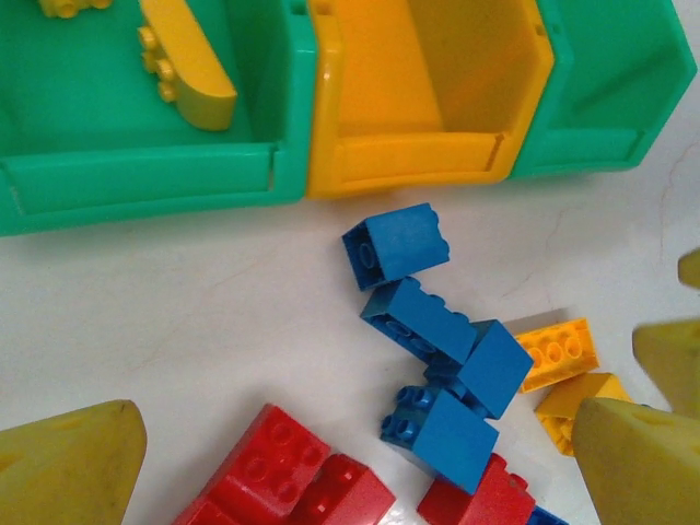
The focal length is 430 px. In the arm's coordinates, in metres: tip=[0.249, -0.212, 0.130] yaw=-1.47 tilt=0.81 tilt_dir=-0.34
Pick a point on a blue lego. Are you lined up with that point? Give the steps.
Blue lego: pixel (399, 243)
Spot straight below the gripper: (255, 400)
Error right in the image: about 0.058 m
Error up in the image: about 0.071 m
Image right, in the arm's axes = (cos(yaw), sin(yaw)) = (cos(-1.47), sin(-1.47)) = (0.101, -0.995)
Image up, in the arm's axes = (-sin(yaw), cos(yaw)) = (0.995, 0.101)
Move = error right * image right + error up * image up = 0.058 * (0.101, -0.995) + 0.071 * (0.995, 0.101) = (0.077, -0.051) m
New position = tip + move = (0.249, -0.212) + (0.077, -0.051) = (0.326, -0.263) m
Length of the move = sqrt(0.077^2 + (-0.051)^2) = 0.092 m
Lined up (within 0.02 m)? 0.092 >= 0.02, so no
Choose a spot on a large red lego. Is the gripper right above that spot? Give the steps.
Large red lego: pixel (501, 502)
Spot straight below the gripper: (255, 400)
Error right in the image: about 0.110 m
Error up in the image: about -0.047 m
Image right, in the arm's axes = (cos(yaw), sin(yaw)) = (cos(-1.47), sin(-1.47)) = (0.101, -0.995)
Image up, in the arm's axes = (-sin(yaw), cos(yaw)) = (0.995, 0.101)
Move = error right * image right + error up * image up = 0.110 * (0.101, -0.995) + (-0.047) * (0.995, 0.101) = (-0.036, -0.114) m
New position = tip + move = (0.249, -0.212) + (-0.036, -0.114) = (0.213, -0.326) m
Length of the move = sqrt((-0.036)^2 + (-0.114)^2) = 0.120 m
Lined up (within 0.02 m)? 0.120 >= 0.02, so no
